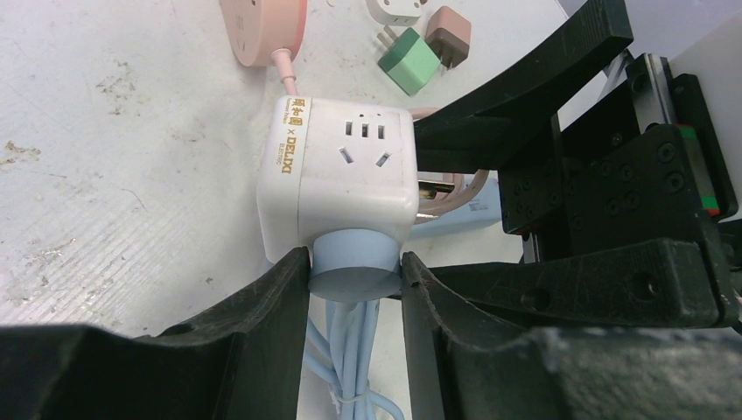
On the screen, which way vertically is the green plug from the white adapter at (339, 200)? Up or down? up
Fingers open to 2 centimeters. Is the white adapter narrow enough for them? nope
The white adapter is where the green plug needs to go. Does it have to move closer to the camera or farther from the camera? closer
